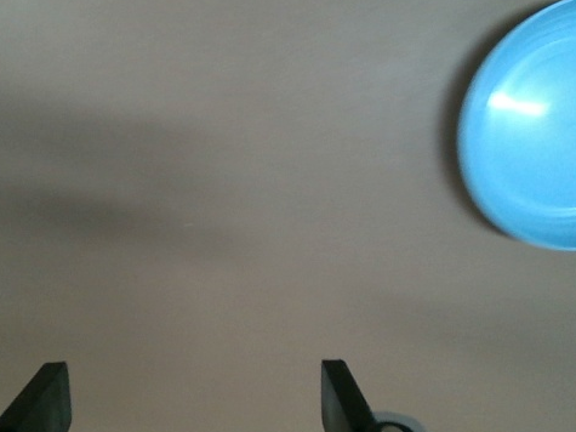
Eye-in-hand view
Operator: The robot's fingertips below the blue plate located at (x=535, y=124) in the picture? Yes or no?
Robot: Yes.
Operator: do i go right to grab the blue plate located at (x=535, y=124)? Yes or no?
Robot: Yes.
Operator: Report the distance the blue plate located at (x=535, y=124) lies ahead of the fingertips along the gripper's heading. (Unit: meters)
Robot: Approximately 0.220 meters.
